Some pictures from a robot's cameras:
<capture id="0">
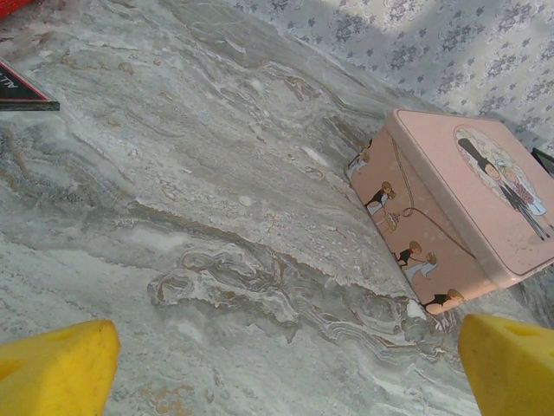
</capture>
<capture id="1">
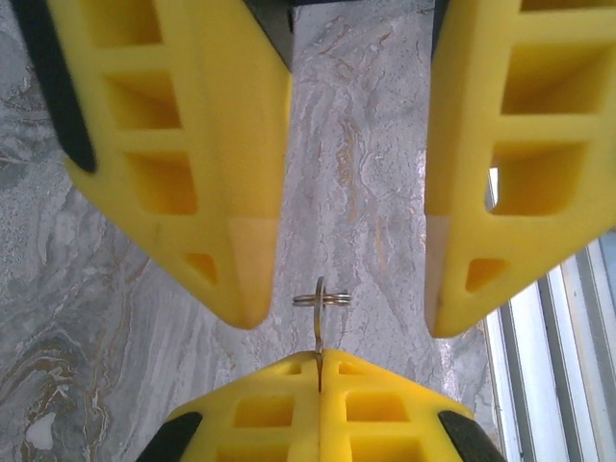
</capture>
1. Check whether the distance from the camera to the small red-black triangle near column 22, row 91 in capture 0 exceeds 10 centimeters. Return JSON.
{"answer": true}
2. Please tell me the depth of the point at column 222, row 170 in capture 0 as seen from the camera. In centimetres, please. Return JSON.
{"answer_cm": 29.3}
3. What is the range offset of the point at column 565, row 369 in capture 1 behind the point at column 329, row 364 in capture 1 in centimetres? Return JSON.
{"answer_cm": 16.5}
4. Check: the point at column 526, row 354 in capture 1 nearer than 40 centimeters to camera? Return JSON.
{"answer": true}
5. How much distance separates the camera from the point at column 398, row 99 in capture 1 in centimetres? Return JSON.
{"answer_cm": 28.7}
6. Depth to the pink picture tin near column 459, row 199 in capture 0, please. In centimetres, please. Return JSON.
{"answer_cm": 27.5}
